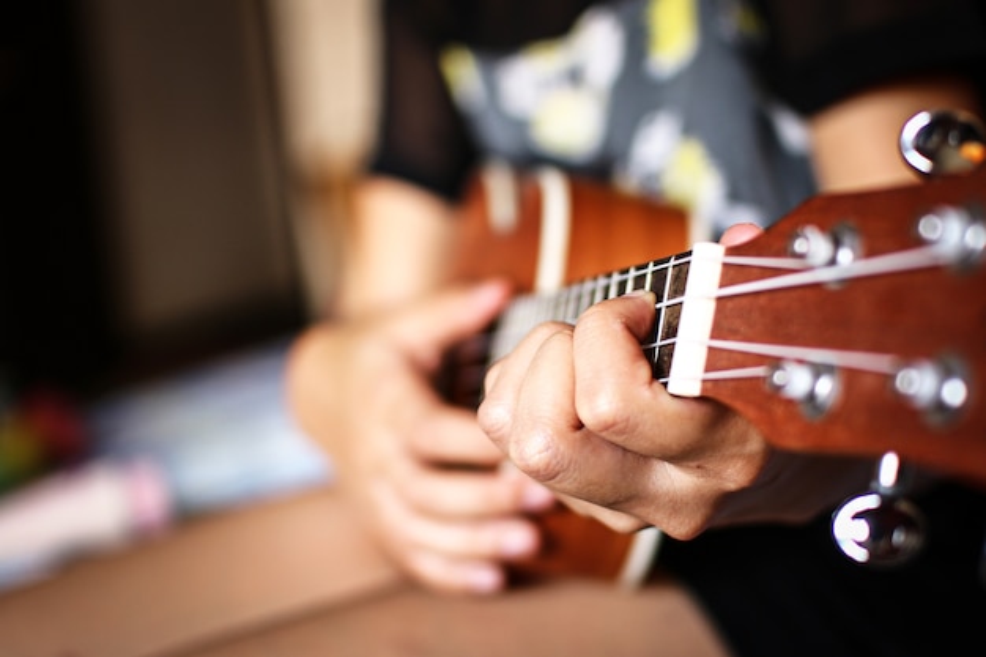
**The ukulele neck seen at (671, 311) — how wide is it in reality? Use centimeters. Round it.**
3 cm

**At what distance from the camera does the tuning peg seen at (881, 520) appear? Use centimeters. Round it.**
42 cm

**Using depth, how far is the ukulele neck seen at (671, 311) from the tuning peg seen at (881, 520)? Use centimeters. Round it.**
8 cm

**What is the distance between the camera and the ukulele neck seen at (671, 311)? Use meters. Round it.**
0.44 m

